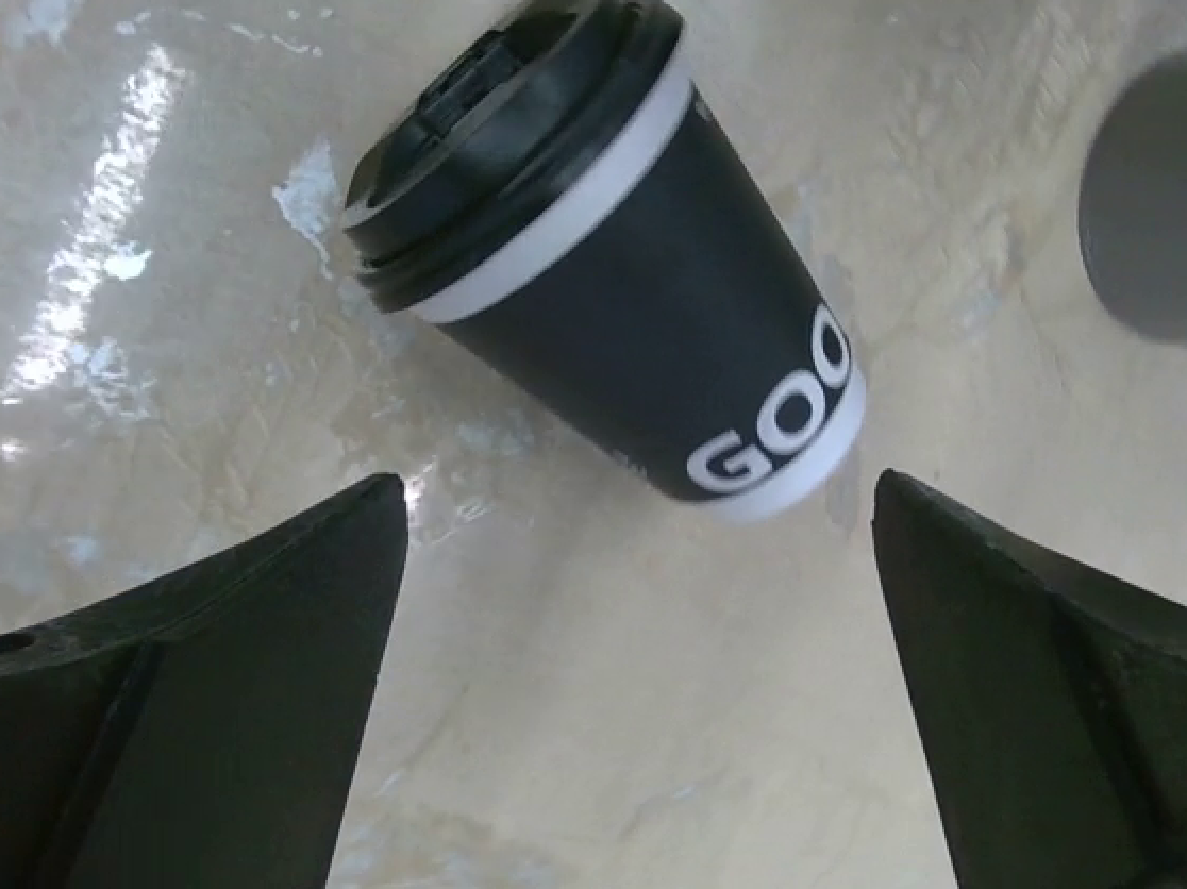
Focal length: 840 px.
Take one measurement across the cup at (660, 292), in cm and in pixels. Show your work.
True size ≈ 13.8 cm
Endpoints: (443, 75), (835, 466)
Size in the image = √((835 − 443)² + (466 − 75)²) = 554 px
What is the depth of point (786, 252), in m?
0.20
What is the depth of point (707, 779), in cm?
29.1
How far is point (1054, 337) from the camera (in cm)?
29.6
